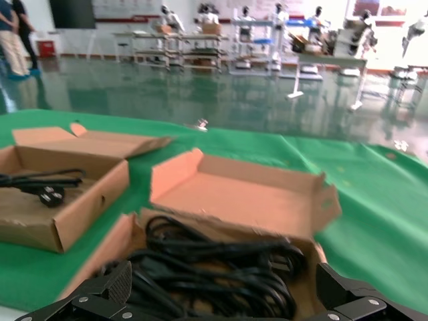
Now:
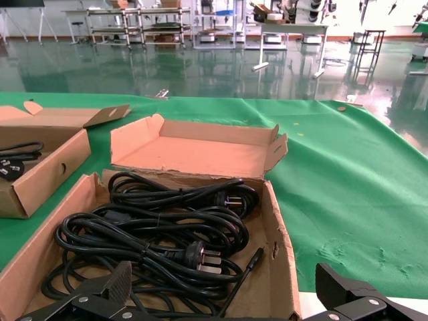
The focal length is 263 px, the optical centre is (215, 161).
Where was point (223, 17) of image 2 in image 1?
[260, 46]
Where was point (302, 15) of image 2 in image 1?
[341, 47]
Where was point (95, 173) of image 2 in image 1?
[134, 213]
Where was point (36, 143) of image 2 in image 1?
[78, 170]
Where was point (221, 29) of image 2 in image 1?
[257, 57]
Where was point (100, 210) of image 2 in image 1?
[136, 257]
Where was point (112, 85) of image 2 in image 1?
[148, 104]
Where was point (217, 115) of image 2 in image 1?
[256, 153]
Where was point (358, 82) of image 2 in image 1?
[397, 118]
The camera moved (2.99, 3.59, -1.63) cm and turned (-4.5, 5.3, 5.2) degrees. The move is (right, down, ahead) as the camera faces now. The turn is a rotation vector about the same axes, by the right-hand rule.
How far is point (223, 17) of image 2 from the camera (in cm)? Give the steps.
In image 1: (260, 46)
Lens distortion: small
Corrected for the turn = (260, 46) rotated by (4.5, -5.3, -5.2) degrees = (225, 19)
Disparity in x = 225 - 223 = 2 px, too small to triangulate
Depth ≈ 435.1 cm
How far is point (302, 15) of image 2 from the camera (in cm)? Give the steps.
In image 1: (341, 47)
Lens distortion: small
Corrected for the turn = (341, 47) rotated by (4.5, -5.3, -5.2) degrees = (305, 16)
Disparity in x = 305 - 302 = 3 px, too small to triangulate
Depth ≈ 261.3 cm
